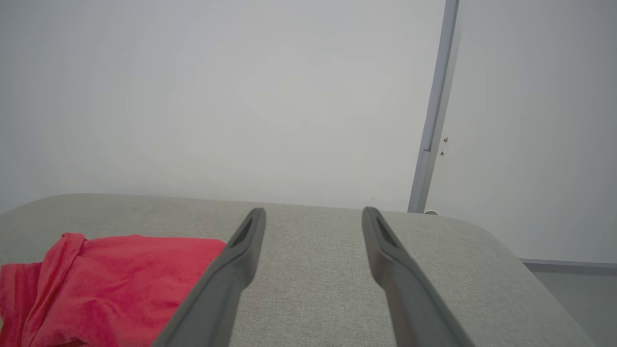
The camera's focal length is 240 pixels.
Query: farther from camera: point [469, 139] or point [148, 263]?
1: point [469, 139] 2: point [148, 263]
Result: 1
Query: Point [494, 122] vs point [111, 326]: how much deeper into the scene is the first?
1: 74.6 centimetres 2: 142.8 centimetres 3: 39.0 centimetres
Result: 3
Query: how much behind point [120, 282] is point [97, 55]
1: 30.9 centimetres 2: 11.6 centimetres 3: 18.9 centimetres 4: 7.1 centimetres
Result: 1
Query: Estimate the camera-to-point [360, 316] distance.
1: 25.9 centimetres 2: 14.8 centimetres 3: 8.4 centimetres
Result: 1
